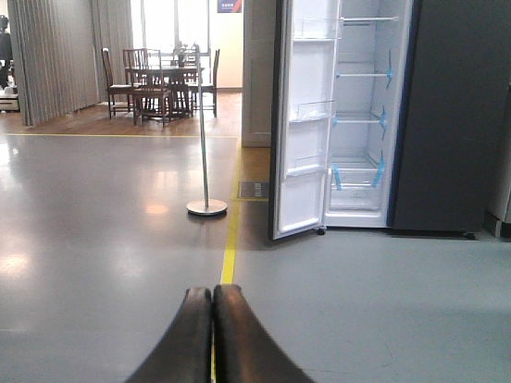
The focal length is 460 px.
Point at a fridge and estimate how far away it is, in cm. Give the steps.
Location: (389, 97)
Edge pixels: (272, 119), (500, 119)
Size in pixels = 500 − 272 = 228 px
Physical size ≈ 117.7 cm
Depth = focal length × physical size ÷ size in pixels = 460 × 117.7 ÷ 228 = 237.5 cm
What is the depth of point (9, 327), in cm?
178.7
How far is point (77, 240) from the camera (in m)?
2.616
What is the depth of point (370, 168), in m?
2.846
